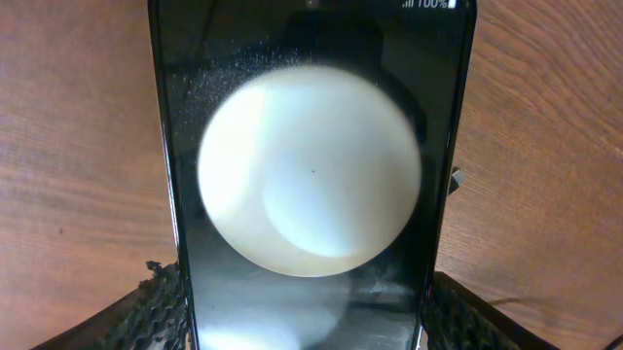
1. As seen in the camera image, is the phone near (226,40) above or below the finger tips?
Above.
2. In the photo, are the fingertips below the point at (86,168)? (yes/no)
Yes.
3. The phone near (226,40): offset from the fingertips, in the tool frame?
1.8 centimeters left, then 6.8 centimeters up, then 0.7 centimeters forward.
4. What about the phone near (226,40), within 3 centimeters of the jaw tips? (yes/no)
No.
